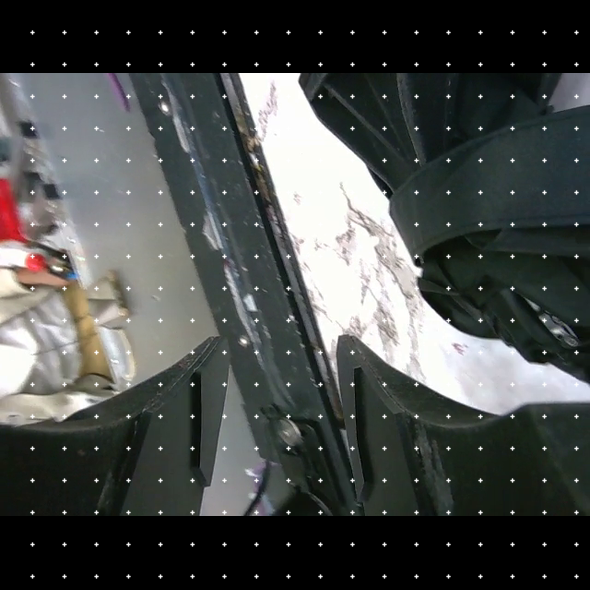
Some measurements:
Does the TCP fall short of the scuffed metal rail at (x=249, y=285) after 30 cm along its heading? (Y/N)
N
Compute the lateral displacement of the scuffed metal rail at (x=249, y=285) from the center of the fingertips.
4 cm to the left
